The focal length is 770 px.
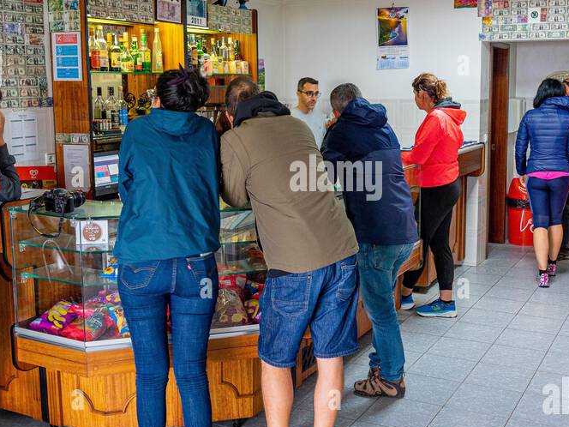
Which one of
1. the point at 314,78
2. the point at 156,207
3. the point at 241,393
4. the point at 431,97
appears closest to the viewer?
the point at 156,207

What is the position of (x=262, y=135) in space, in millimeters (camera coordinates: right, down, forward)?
(-87, -321, 3169)

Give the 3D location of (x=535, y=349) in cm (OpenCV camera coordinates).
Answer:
(167, 91, 504)

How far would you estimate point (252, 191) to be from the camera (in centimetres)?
320

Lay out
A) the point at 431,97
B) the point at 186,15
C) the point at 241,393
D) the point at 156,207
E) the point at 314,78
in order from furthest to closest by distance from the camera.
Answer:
the point at 314,78 > the point at 186,15 > the point at 431,97 > the point at 241,393 > the point at 156,207

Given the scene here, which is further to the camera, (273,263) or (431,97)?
(431,97)

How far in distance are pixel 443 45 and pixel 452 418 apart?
460 centimetres

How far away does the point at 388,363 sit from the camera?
4.28 m

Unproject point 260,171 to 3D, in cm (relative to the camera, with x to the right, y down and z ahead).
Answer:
(-10, -17, 316)

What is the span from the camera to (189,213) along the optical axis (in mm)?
3111

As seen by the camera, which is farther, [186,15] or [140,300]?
[186,15]

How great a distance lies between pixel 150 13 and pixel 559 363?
13.4ft

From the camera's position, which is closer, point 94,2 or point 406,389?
point 406,389

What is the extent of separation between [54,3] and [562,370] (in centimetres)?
422

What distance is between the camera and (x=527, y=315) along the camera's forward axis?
229 inches

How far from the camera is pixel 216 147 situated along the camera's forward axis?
3.23 meters

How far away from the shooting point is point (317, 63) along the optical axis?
835 centimetres

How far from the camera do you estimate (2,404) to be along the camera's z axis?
13.7ft

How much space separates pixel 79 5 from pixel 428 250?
10.7ft

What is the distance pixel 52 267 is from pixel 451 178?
10.1ft

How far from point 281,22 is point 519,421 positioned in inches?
222

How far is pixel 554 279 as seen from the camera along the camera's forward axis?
692cm

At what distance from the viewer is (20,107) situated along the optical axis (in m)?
5.47
